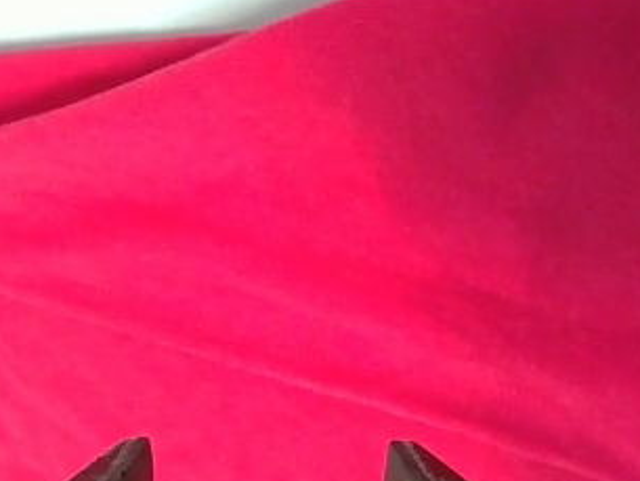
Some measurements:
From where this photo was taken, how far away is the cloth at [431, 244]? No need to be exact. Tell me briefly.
Roughly 20 cm.

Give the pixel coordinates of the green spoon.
This photo doesn't show any green spoon.

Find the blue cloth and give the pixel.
I don't see a blue cloth.

